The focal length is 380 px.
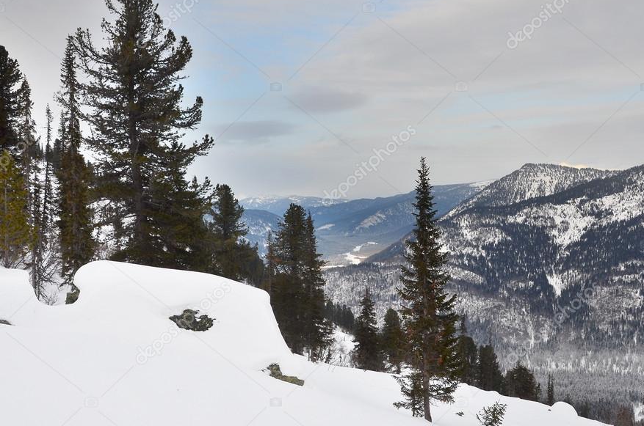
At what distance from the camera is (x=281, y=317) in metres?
33.0

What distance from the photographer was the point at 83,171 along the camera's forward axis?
2852 centimetres

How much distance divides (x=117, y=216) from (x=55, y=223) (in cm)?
2759

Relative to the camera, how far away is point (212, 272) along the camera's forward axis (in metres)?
28.0

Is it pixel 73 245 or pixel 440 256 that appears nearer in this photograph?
pixel 440 256

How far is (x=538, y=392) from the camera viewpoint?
71440 millimetres

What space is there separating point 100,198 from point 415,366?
55.0 feet

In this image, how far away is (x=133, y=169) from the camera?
18150 millimetres

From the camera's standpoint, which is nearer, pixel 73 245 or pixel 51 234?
pixel 73 245

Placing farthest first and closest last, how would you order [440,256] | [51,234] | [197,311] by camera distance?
1. [51,234]
2. [440,256]
3. [197,311]

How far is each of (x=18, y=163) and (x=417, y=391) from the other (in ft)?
113

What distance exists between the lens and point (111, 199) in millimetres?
18011

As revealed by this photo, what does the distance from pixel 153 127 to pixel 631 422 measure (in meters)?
106

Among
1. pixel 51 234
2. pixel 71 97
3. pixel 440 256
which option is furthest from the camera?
pixel 51 234

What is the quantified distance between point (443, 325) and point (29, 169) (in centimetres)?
4093

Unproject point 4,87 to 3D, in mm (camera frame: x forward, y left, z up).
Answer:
(29743, 24860, 9834)

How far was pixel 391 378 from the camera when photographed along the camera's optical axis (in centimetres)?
2503

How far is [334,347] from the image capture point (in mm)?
58906

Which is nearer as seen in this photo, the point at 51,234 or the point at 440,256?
the point at 440,256

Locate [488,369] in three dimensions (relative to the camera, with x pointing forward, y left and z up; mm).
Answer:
(66983, -29869, -27933)

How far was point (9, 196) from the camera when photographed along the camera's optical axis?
24.9 m

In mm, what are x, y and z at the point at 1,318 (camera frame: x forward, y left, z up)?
(8572, 7141, -2359)

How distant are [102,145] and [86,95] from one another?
8.00 ft
